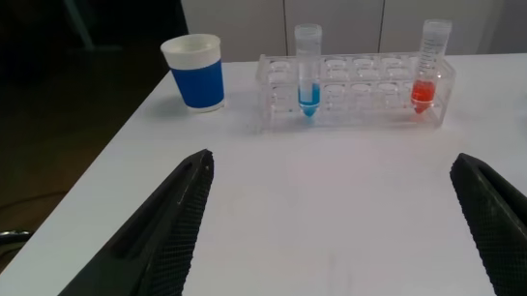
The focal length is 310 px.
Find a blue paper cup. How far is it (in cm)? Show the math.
Pixel: (202, 77)
Opposite edges: (189, 35), (195, 111)
Apparent size = √((195 - 189)² + (111 - 35)²) = 76 px
Physical size ≈ 10.8 cm
Depth = focal length × physical size / apparent size = 310 × 10.8 / 76 = 44.1 cm
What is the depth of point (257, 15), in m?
1.227
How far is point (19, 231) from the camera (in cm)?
106.8
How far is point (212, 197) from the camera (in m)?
0.326
